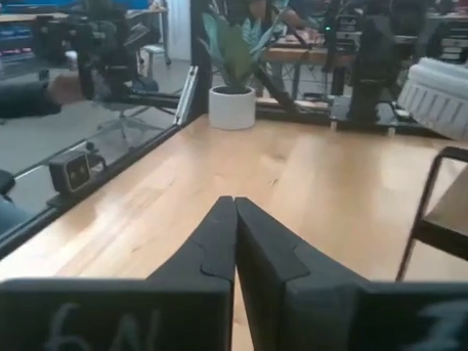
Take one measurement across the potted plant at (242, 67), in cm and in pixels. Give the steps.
True size ≈ 20.2 cm
Endpoints: (242, 24), (243, 127)
Apparent size = √((243 − 242)² + (127 − 24)²) = 103 px
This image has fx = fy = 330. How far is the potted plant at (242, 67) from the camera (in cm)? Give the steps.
Depth = focal length × true size ÷ apparent size = 330 × 20.2 ÷ 103 = 64.7 cm
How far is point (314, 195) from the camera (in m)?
0.448
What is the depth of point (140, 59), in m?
0.920
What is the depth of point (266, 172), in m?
0.513
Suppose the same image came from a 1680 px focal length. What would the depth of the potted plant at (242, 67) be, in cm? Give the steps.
Depth = focal length × true size ÷ apparent size = 1680 × 20.2 ÷ 103 = 329.5 cm
